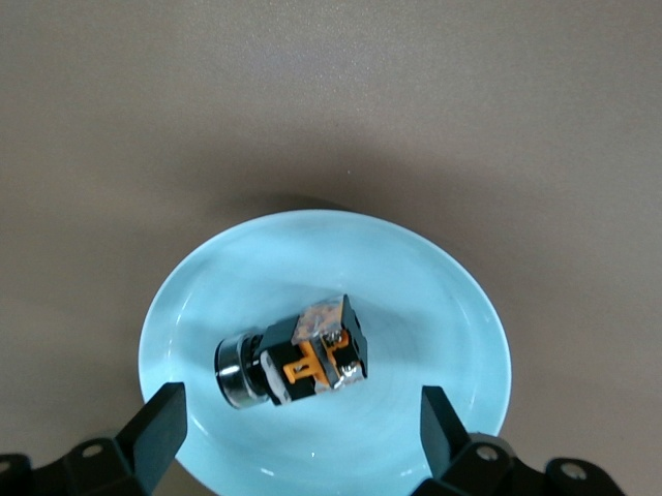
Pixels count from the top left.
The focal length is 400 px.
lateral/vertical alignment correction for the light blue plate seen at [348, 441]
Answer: Right by 1.9 cm; down by 5.5 cm
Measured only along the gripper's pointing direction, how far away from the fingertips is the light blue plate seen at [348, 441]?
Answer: Approx. 5.4 cm
